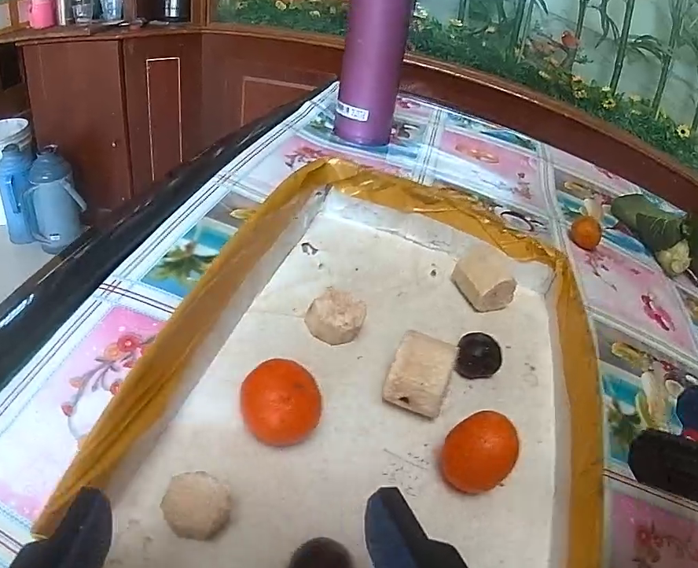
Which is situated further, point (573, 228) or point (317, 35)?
point (317, 35)

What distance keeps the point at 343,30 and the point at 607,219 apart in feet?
3.321

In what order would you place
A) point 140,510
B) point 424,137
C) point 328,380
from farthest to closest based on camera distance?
1. point 424,137
2. point 328,380
3. point 140,510

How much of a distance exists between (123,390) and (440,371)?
133 mm

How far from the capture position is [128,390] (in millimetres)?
149

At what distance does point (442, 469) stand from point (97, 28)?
1.544 metres

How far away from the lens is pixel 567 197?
525mm

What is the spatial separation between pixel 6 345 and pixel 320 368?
0.164 m

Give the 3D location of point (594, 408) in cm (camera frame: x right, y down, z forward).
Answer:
(12.1, 5.2, 20.6)

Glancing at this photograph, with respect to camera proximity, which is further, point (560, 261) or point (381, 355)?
point (560, 261)

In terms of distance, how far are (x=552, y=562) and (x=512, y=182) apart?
0.425 meters

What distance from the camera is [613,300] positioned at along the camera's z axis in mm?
364

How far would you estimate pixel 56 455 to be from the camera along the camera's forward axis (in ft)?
0.540

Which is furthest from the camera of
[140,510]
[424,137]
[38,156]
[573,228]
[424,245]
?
[38,156]

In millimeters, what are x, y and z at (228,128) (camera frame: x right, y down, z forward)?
(-357, -502, 1450)

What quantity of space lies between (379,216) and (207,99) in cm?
127.5

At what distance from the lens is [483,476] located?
18.0 cm

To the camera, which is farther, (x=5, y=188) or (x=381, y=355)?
(x=5, y=188)

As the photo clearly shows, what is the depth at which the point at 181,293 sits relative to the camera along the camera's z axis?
259mm

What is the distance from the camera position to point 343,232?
33.1 centimetres

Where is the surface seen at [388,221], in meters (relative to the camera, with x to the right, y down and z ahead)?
(0.029, -0.044, 0.337)

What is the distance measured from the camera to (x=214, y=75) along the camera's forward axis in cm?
134.7

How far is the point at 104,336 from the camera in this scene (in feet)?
0.729
